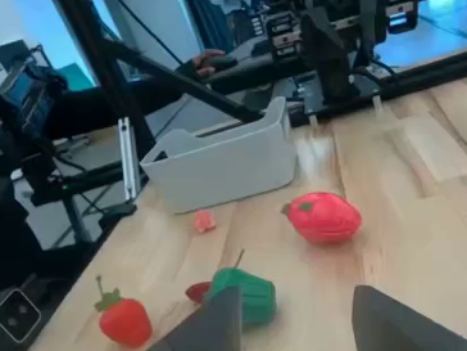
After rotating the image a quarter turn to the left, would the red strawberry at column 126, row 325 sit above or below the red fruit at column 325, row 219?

Below

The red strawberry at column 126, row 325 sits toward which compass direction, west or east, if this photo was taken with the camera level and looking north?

West

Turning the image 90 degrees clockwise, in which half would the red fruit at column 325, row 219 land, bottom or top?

Bottom

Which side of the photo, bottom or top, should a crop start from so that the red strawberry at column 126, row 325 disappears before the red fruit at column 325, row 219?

Bottom

